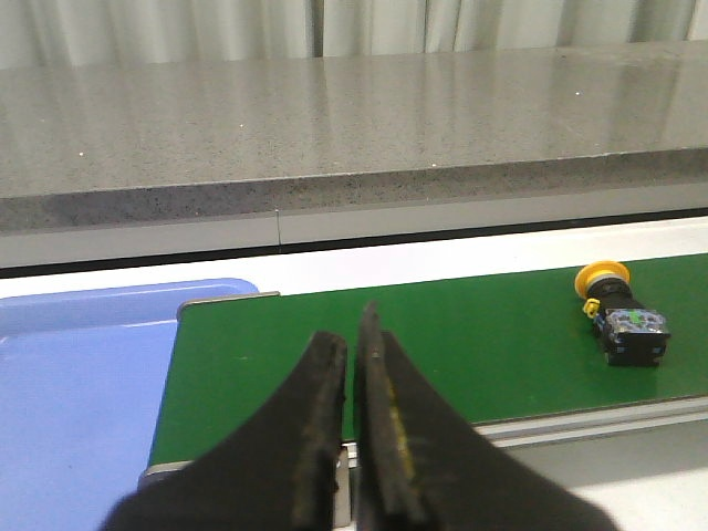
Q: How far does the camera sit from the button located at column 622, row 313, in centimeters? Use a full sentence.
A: The distance from the camera to the button located at column 622, row 313 is 36.3 centimetres.
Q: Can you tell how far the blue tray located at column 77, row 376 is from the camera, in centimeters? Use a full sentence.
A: From the lens, the blue tray located at column 77, row 376 is about 45.3 centimetres away.
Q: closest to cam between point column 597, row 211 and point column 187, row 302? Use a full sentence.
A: Of the two, point column 597, row 211 and point column 187, row 302, the one nearest the camera is point column 187, row 302.
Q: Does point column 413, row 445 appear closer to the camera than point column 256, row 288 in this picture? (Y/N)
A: Y.
